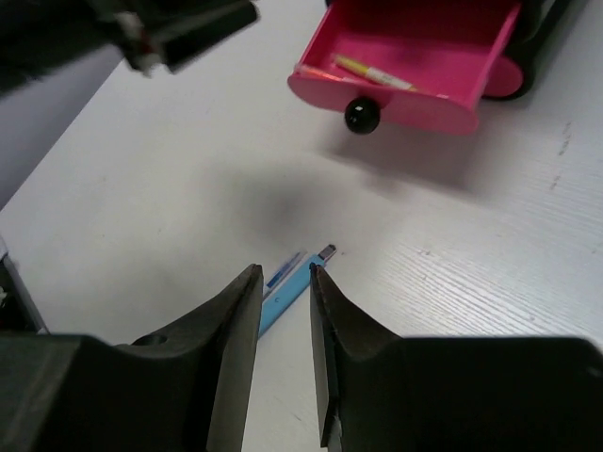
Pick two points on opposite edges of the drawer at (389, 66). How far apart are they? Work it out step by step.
Actual size ≈ 18.3 cm
Opposite edges: (304, 66), (515, 66)
Apparent size = 515 − 304 = 211 px
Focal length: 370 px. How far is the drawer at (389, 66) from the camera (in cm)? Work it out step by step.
Distance from the camera = focal length × actual size / apparent size = 370 × 18.3 / 211 = 32.1 cm
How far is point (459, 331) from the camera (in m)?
0.28
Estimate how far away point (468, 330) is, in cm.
28.1
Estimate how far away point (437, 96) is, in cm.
25.9
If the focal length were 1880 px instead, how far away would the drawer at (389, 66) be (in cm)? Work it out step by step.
Distance from the camera = focal length × actual size / apparent size = 1880 × 18.3 / 211 = 163.1 cm
